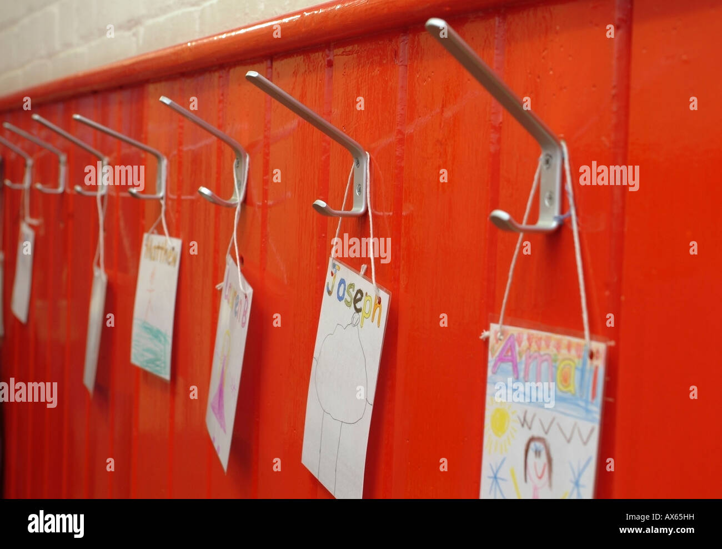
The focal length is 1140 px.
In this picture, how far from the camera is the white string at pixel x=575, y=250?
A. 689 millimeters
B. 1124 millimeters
A
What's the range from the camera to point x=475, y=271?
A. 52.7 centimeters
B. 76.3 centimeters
B
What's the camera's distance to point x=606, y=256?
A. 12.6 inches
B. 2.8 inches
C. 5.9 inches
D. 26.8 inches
D
